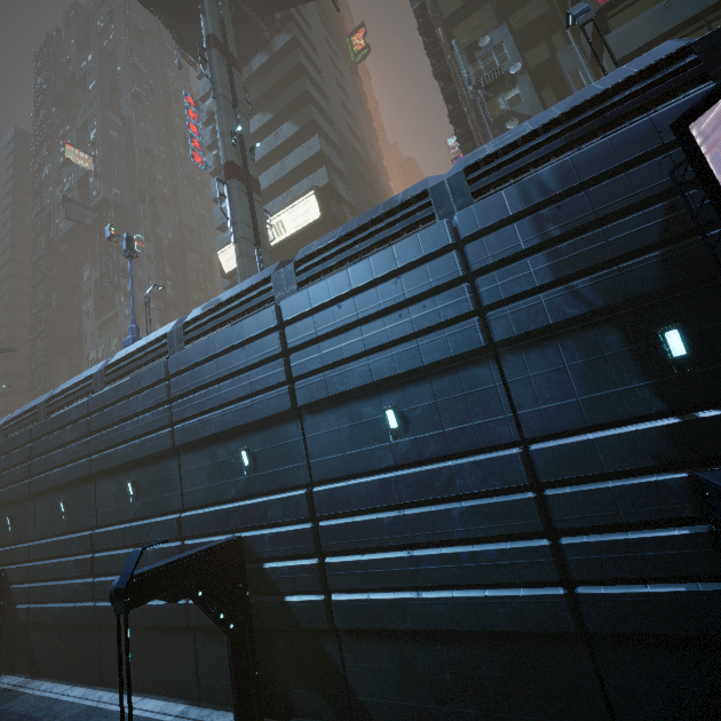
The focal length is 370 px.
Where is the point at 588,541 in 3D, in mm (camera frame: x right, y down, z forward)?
(4508, 3583, 7201)

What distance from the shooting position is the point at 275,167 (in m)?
29.9

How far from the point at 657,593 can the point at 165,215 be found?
59483 millimetres

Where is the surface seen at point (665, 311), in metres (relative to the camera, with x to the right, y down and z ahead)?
(6.03, -0.96, 7.24)

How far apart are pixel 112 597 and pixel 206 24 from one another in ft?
92.5

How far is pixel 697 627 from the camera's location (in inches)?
248

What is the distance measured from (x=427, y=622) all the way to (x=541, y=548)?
3246 mm

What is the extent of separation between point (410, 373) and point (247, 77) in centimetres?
3691

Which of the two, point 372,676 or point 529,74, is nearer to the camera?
point 372,676

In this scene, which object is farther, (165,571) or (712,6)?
(712,6)

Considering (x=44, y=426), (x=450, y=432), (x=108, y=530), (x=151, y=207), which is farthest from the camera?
(x=151, y=207)

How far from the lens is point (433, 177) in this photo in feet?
36.2

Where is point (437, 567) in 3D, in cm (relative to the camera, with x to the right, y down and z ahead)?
(181, 484, 855)

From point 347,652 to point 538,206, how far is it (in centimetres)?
1219

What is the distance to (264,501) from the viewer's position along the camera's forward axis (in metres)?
11.3

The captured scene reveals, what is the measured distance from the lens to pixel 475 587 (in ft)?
27.2

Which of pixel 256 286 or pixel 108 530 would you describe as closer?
pixel 256 286

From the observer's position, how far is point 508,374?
851 cm

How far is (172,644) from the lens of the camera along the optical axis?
12841 mm

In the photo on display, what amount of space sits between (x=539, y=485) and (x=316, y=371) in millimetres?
6547

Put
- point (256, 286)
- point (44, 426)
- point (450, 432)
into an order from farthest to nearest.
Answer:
point (44, 426) > point (256, 286) > point (450, 432)

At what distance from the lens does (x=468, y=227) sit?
9217 millimetres

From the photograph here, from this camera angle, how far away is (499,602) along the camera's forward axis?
7.83 m
